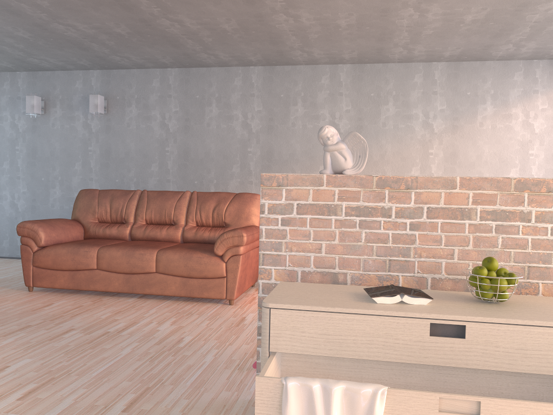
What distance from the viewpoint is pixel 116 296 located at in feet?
14.2

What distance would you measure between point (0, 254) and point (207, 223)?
3.44 metres

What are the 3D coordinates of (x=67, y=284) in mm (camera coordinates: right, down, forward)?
(-1891, 695, 4327)

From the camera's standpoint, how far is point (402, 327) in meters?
1.50

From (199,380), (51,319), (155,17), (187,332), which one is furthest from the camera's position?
(155,17)

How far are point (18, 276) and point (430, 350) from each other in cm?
492

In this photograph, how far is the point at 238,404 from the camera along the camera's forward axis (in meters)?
2.20

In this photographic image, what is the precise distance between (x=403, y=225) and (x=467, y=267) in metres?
0.30

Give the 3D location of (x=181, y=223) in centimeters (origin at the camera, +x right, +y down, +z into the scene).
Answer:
(-96, 16, 484)

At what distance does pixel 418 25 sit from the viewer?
166 inches

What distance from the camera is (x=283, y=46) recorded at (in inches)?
193

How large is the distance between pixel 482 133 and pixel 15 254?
6.04 m

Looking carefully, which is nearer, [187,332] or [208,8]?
[187,332]

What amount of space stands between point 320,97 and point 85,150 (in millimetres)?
3080

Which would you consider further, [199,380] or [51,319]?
[51,319]

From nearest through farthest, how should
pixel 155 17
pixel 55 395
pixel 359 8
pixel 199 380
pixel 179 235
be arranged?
pixel 55 395 → pixel 199 380 → pixel 359 8 → pixel 155 17 → pixel 179 235

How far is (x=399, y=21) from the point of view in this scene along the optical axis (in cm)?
414

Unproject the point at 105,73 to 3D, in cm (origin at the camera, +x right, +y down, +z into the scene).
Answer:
(-217, -170, 608)

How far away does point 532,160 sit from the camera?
5.22 meters

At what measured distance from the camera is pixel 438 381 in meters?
1.62

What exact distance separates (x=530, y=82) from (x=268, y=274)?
452 centimetres

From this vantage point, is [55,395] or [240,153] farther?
[240,153]

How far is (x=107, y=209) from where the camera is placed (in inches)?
197
